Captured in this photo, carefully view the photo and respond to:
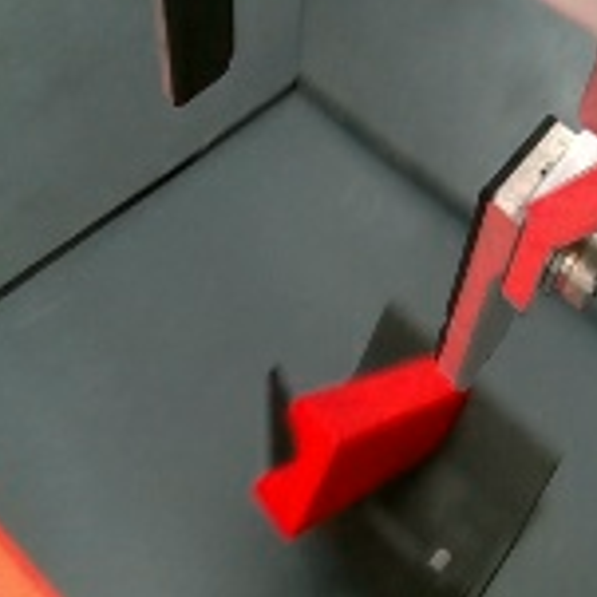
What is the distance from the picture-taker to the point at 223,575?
1.093ft

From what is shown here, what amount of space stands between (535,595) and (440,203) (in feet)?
0.787

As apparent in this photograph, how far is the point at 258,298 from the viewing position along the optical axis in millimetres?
439

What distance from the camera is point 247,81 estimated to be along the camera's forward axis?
21.18 inches

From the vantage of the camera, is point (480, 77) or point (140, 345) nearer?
point (140, 345)

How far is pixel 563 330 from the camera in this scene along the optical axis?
43.0 cm

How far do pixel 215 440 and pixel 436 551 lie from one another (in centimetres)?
13.8

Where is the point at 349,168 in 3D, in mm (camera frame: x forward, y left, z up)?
(515, -42, 81)

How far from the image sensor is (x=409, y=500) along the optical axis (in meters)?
0.352

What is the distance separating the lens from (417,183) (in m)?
0.507

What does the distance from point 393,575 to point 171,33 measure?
0.731 feet

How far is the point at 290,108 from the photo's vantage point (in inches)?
21.89

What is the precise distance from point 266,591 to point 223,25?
0.782 feet

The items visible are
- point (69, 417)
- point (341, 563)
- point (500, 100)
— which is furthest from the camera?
point (500, 100)

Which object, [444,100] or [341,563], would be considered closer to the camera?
[341,563]

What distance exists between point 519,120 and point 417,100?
0.271ft

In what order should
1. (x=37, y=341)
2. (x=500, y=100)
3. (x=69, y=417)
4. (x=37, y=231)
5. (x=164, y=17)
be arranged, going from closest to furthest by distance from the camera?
(x=164, y=17) → (x=69, y=417) → (x=37, y=341) → (x=37, y=231) → (x=500, y=100)

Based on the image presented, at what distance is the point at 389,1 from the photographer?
52.8 centimetres

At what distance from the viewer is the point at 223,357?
1.348 feet

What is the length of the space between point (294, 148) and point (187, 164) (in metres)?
0.090

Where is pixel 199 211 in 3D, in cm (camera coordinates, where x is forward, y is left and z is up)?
(48.5, 7.8, 5.1)

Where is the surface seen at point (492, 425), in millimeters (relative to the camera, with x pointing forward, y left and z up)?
(352, -109, -54)

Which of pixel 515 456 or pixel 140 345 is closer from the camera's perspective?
pixel 515 456
